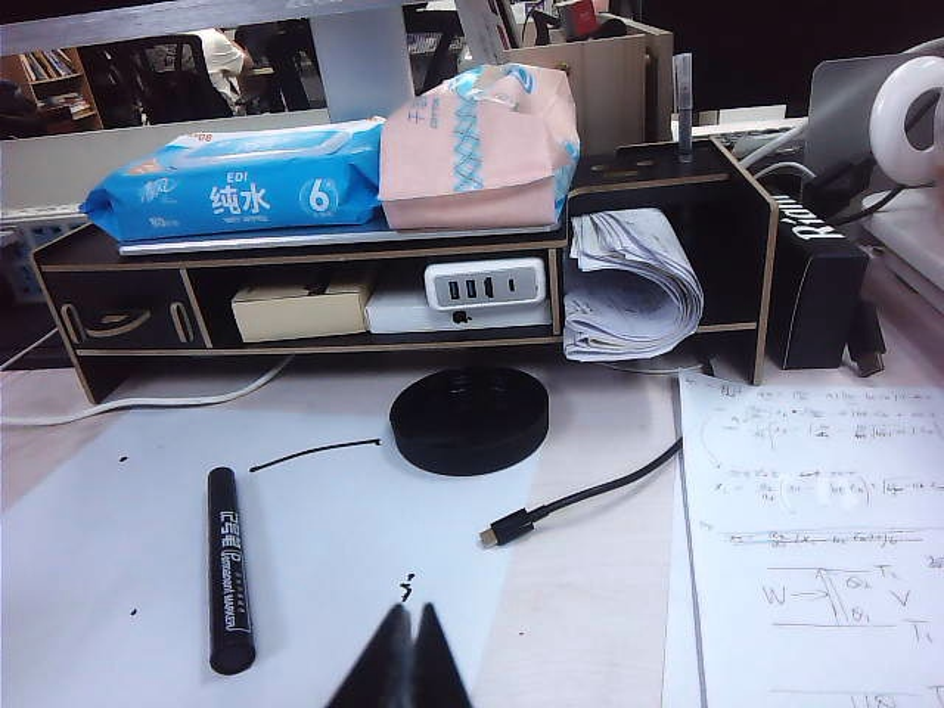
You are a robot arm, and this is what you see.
- lateral correction for the blue wipes pack: 6 in to the left
- the pink packet depth estimate: 16 in
- finger-to-disc gap: 13 in
- jaw tips to the blue wipes pack forward along the gripper's axis: 14 in
